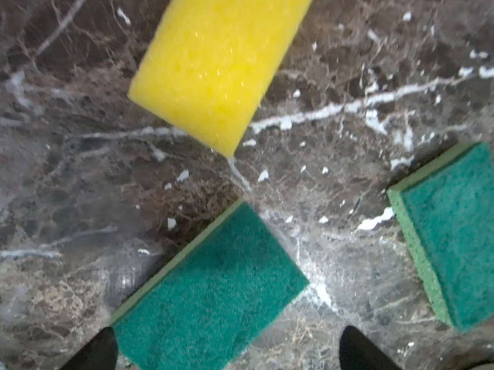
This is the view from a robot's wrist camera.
Input: Which side of the photo is the green rectangular sponge at (448, 201) on, left or right?
Output: right
Input: Looking through the camera, which side of the yellow sponge at (229, 23) does the green rectangular sponge at (448, 201) sit on, left or right?
Output: right
